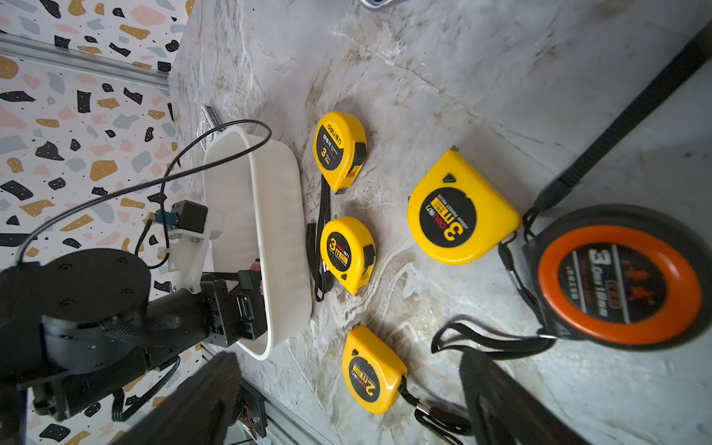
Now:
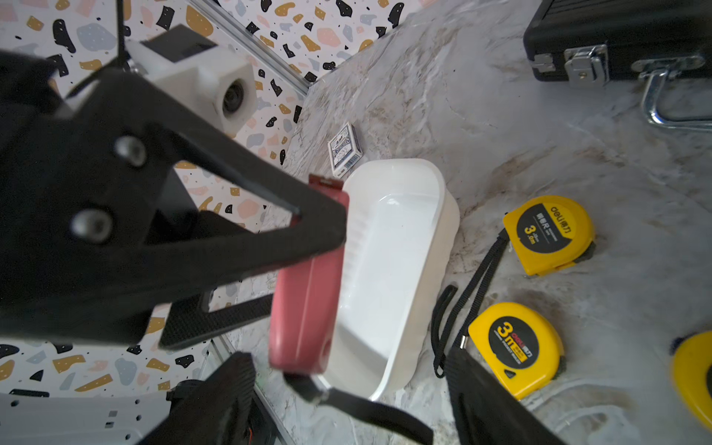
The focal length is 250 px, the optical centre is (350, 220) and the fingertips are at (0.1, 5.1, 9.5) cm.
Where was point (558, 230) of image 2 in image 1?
[335, 143]
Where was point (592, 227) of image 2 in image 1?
[357, 129]
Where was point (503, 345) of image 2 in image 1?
[335, 257]
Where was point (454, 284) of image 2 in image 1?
[312, 221]
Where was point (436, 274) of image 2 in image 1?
[290, 221]
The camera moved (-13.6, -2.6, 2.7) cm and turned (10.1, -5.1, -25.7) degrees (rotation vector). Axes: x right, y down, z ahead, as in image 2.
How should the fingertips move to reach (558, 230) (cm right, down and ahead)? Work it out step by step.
Same point in image 1: (335, 143)
Lens distortion: small
Without the rotation = (335, 143) rotated by (-10.1, 5.1, 25.7) degrees = (381, 194)
Parallax in x = 381 − 558 = -177 px
Pixels from centre = 381 − 350 = 31 px
Depth = (focal length × move right − pixels from centre × move ahead) / parallax = (250 × (-13.6) − 31 × 2.7) / (-177) = (-3400 − 83.7) / (-177) = -3483.7 / (-177) = 19.7 cm
Right of the camera = (x − centre x) × depth / focal length = (558 − 350) × 19.7 / 250 = 16.4 cm
Down from the camera = (y − centre y) × depth / focal length = (230 − 220) × 19.7 / 250 = 0.8 cm
Offset = (right, down, depth) − fingertips = (16.4, 0.8, 19.7) − (0.1, 5.1, 9.5) = (16.3, -4.3, 10.2) cm
Would closing now pinch that exact spot? no
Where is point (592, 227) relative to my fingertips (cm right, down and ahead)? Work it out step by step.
Same point in image 1: (357, 129)
Lens distortion: small
Without the rotation = (357, 129) rotated by (-10.1, 5.1, 25.7) degrees = (406, 190)
Parallax in x = 406 − 592 = -186 px
Pixels from centre = 406 − 350 = 56 px
Depth = (focal length × move right − pixels from centre × move ahead) / parallax = (250 × (-13.6) − 56 × 2.7) / (-186) = (-3400 − 151.2) / (-186) = -3551.2 / (-186) = 19.1 cm
Right of the camera = (x − centre x) × depth / focal length = (592 − 350) × 19.1 / 250 = 18.5 cm
Down from the camera = (y − centre y) × depth / focal length = (227 − 220) × 19.1 / 250 = 0.5 cm
Offset = (right, down, depth) − fingertips = (18.5, 0.5, 19.1) − (0.1, 5.1, 9.5) = (18.4, -4.6, 9.6) cm
Would closing now pinch that exact spot? no
